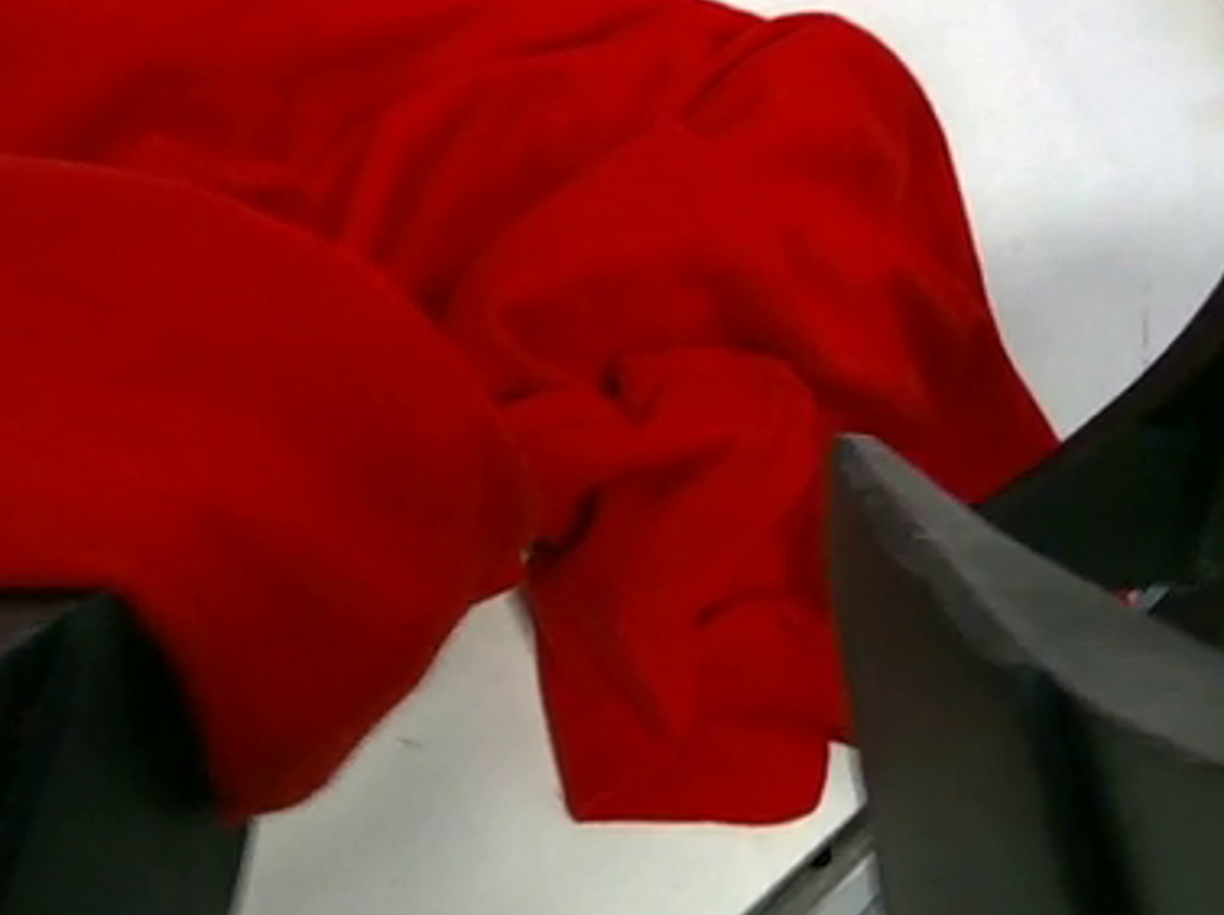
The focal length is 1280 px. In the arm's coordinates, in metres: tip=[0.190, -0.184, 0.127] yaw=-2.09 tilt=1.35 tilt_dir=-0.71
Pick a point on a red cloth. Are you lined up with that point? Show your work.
Red cloth: pixel (547, 270)
Spot straight below the gripper: (175, 582)
Error right in the image ≈ 0.056 m
Error up in the image ≈ 0.068 m
Image right, in the arm's axes = (cos(yaw), sin(yaw)) = (cos(-2.09), sin(-2.09)) = (-0.496, -0.868)
Image up, in the arm's axes = (-sin(yaw), cos(yaw)) = (0.868, -0.496)
Move = error right · image right + error up · image up = 0.056 · (-0.496, -0.868) + 0.068 · (0.868, -0.496) = (0.031, -0.082) m
New position = tip + move = (0.190, -0.184) + (0.031, -0.082) = (0.221, -0.266) m
Distance to move = √(0.031² + (-0.082)²) = 0.088 m
Lined up (within 0.02 m)? 0.088 ≥ 0.02, so no
